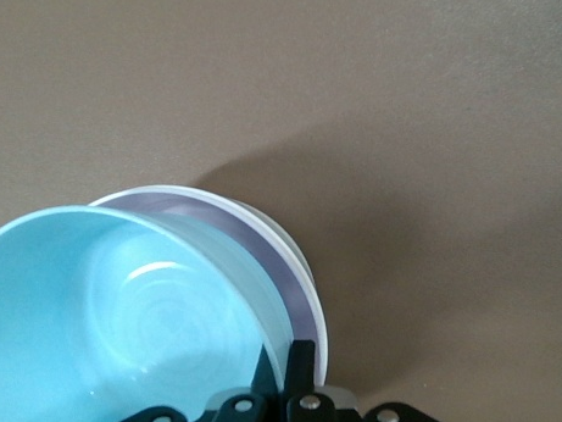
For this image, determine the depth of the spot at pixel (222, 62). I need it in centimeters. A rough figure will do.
Estimated at 21 cm.
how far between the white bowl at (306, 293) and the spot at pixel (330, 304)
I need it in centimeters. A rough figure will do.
The distance is about 3 cm.
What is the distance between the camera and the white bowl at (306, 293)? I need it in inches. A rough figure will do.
Close to 7 in.
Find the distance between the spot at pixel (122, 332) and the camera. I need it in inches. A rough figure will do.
8 in, roughly.
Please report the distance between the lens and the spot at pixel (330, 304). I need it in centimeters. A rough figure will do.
Approximately 21 cm.
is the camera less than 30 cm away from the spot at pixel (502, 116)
yes
